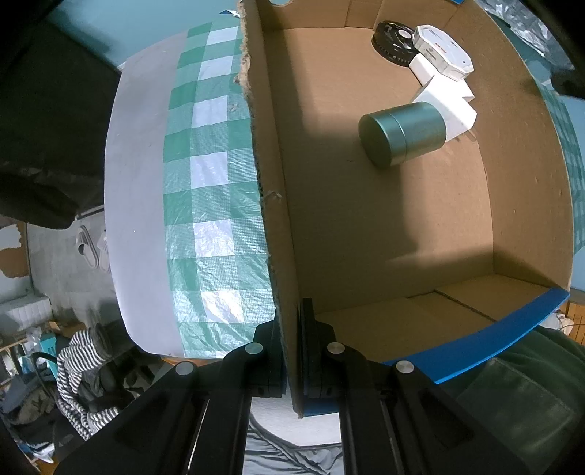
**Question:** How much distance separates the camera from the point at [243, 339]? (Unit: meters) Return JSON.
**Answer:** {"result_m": 0.18}

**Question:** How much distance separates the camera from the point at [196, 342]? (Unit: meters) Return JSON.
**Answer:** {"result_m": 0.18}

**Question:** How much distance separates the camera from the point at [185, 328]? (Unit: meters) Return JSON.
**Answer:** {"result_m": 0.18}

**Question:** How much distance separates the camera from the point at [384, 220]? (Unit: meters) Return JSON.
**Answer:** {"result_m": 0.17}

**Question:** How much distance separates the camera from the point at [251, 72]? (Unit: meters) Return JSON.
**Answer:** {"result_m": 0.06}

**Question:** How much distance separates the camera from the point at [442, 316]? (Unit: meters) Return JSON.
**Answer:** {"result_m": 0.12}

